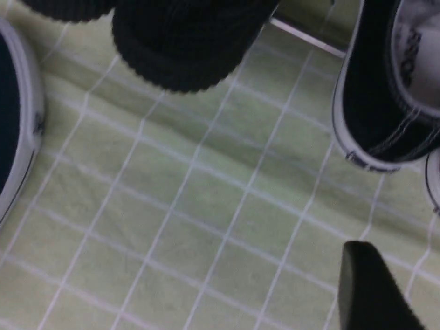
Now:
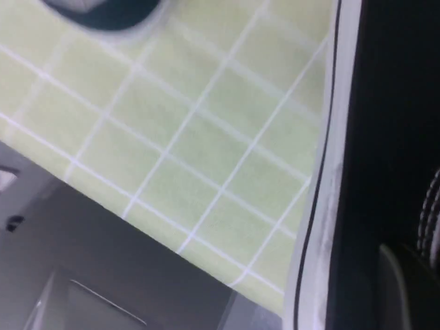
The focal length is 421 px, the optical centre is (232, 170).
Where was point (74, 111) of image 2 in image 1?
out of view
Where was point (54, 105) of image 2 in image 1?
out of view
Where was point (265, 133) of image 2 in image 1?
out of view
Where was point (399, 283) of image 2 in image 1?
on the gripper
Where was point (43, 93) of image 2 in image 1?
out of view
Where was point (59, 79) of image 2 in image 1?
out of view
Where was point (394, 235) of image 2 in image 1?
on the gripper
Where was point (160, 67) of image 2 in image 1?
out of view
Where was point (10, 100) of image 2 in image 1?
out of view
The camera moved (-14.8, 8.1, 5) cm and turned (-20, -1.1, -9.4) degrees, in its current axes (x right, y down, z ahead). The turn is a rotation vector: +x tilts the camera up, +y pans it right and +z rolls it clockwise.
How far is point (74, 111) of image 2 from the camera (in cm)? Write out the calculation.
Same point in image 1: out of view, so can't triangulate
Depth by eye ≈ 30.1 cm
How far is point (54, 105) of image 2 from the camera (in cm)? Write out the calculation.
Same point in image 1: out of view, so can't triangulate
Depth by eye ≈ 30.1 cm
